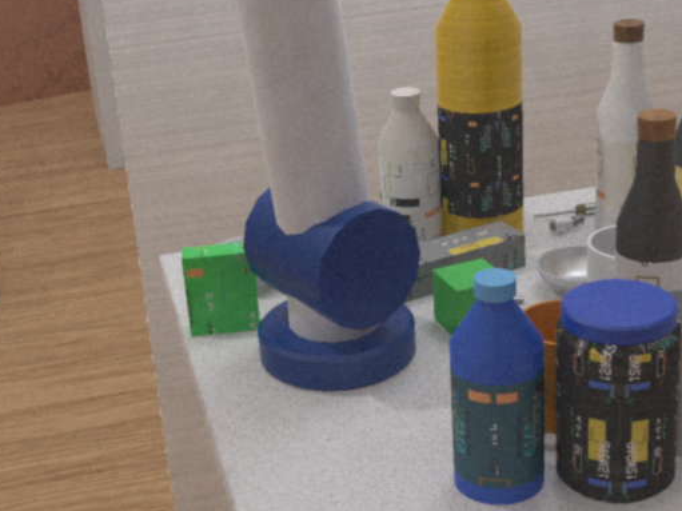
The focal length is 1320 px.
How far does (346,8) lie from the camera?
165.3cm

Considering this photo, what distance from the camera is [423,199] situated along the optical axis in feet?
4.528

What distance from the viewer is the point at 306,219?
1.110m

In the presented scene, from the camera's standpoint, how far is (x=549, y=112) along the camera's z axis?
5.827 feet

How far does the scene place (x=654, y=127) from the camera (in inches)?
41.17

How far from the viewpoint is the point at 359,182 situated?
3.660 feet

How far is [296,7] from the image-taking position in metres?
1.025

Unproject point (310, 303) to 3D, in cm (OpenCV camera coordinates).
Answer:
(-2.6, 4.1, 112.3)

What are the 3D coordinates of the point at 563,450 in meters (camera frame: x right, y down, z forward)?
(0.165, 0.144, 0.979)

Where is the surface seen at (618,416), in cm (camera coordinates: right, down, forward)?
(19.6, 11.4, 93.6)

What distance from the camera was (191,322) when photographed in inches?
49.42

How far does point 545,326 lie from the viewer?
110.6 cm
